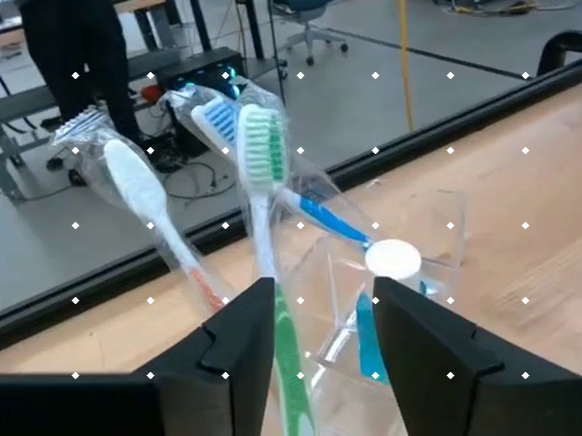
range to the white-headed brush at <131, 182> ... 0.132 meters
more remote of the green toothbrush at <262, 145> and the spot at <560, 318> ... The spot at <560, 318>
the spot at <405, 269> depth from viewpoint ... 0.155 meters
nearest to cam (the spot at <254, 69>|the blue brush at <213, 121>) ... The blue brush at <213, 121>
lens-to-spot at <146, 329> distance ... 0.274 meters
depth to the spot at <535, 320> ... 0.234 meters
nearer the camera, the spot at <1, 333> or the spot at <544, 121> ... The spot at <1, 333>
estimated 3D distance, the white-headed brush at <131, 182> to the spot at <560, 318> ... 0.247 meters
